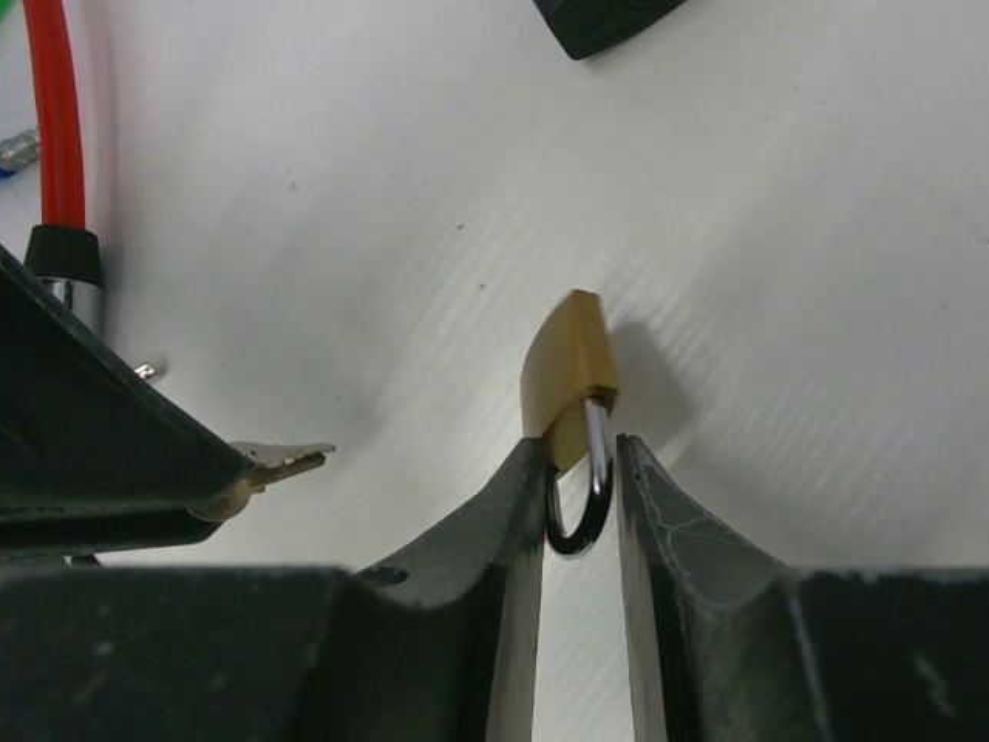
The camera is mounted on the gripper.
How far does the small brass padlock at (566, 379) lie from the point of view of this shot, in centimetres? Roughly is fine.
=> 14 centimetres
